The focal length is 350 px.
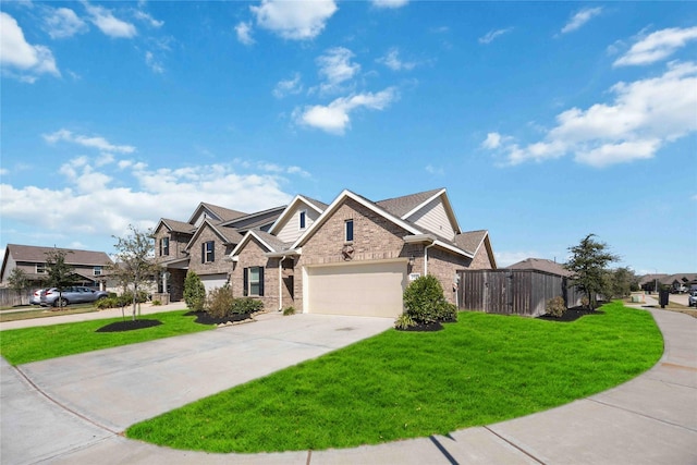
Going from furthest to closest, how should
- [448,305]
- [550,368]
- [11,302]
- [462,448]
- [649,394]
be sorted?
[11,302]
[448,305]
[550,368]
[649,394]
[462,448]

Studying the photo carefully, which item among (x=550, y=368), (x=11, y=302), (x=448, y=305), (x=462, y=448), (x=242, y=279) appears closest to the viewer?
(x=462, y=448)

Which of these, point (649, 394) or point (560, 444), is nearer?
point (560, 444)

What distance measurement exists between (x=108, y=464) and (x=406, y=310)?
10153mm

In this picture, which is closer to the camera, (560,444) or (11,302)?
(560,444)

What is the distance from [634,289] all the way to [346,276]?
64.4 m

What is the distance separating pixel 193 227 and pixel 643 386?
33.2 m

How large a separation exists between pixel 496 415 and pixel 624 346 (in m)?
7.10

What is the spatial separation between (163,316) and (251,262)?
213 inches

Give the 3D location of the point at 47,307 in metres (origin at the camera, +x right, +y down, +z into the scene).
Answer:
(-25.16, 6.28, 28.83)

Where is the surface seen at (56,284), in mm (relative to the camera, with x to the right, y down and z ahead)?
(-21491, 3842, 25359)

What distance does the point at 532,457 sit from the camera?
4.14 metres

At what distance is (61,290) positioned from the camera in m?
26.4

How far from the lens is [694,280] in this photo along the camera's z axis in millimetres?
73000

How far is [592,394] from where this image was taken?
20.4 feet

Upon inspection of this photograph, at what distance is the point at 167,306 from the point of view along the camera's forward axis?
2620 cm

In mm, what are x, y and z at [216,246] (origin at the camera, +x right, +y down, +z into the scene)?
(-10186, 1090, 26562)

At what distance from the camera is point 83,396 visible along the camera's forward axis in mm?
6961

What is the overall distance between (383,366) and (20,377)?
29.8 ft

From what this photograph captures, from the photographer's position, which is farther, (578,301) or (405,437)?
(578,301)

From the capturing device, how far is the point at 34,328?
16.3 meters

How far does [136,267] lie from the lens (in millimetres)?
16188

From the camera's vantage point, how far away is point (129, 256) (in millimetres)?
16016
